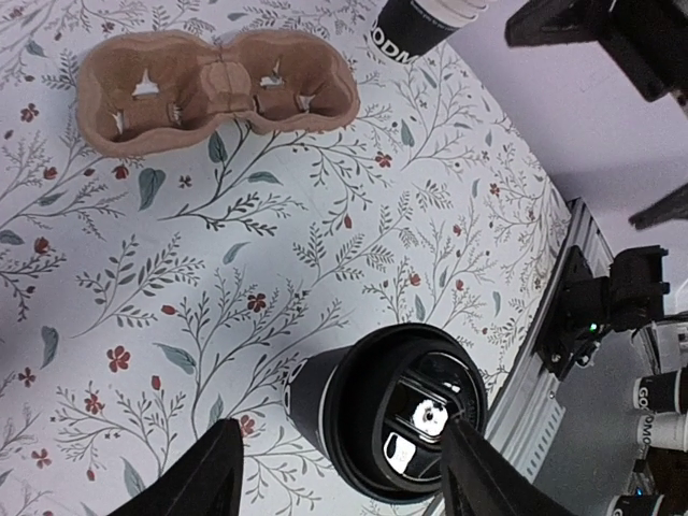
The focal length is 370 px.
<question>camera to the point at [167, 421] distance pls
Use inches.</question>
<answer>approximately 8.0 inches</answer>
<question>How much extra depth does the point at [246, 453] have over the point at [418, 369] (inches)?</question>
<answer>approximately 2.8 inches</answer>
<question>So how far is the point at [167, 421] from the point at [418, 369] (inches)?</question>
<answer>approximately 6.6 inches</answer>
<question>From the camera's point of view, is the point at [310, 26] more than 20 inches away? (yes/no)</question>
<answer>no</answer>
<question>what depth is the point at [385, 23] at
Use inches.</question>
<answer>approximately 13.2 inches</answer>
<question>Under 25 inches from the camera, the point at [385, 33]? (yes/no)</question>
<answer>yes</answer>
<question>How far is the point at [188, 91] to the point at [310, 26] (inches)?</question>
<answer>approximately 7.0 inches</answer>
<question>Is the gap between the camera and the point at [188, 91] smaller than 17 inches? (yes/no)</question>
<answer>yes</answer>
